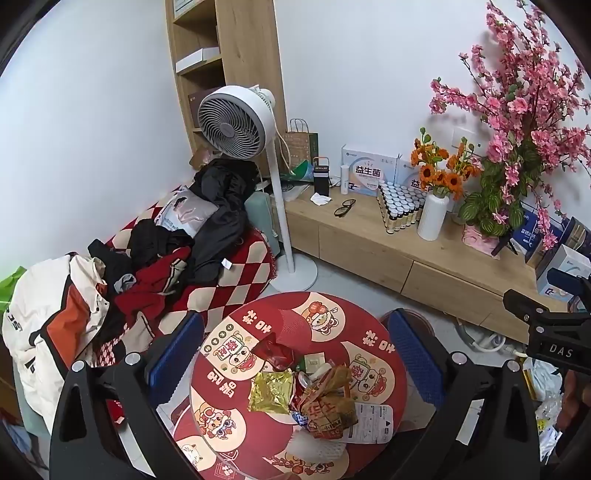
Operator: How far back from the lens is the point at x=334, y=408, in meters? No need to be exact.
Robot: 0.37 m
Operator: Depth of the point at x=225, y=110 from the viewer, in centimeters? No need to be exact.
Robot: 59 cm
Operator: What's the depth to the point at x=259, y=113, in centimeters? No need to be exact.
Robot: 58 cm
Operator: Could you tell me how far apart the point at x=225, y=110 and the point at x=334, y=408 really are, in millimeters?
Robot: 828 mm
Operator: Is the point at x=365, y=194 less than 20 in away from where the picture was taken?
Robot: no
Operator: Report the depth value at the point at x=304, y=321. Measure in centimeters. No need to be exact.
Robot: 64 cm
